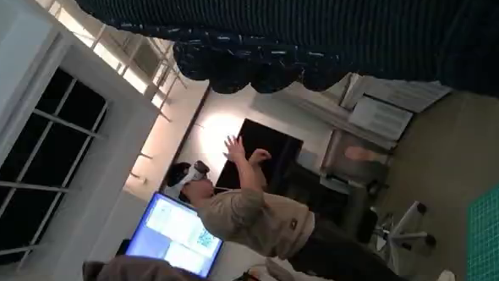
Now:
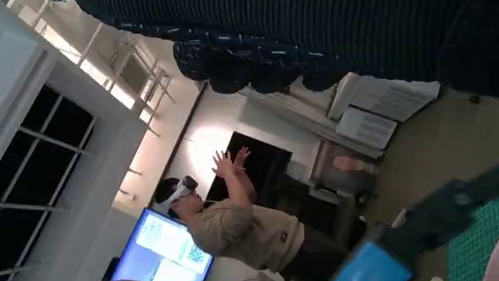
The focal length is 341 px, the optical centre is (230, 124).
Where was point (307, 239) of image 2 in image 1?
[317, 228]
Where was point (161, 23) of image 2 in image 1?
on the gripper
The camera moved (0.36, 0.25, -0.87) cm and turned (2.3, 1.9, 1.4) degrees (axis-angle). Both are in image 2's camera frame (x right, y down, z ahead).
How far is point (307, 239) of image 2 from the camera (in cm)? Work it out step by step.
Match in image 1: (317, 228)
Lens distortion: small
With the camera's turn undone = (317, 228) rotated by (-2.3, -1.9, -1.4) degrees = (309, 240)
Disparity in x = 309 - 307 = 2 px, too small to triangulate
Depth by eye ≈ 150.0 cm
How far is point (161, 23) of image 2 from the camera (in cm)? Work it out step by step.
Match in image 1: it moves with the camera, so can't triangulate
Depth by eye ≈ 8.6 cm
